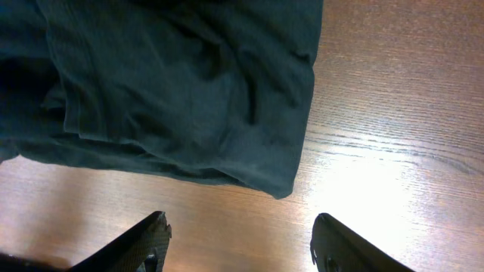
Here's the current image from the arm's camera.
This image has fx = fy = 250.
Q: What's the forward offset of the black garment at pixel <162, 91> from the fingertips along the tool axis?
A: 13 centimetres
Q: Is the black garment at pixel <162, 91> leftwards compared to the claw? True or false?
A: true
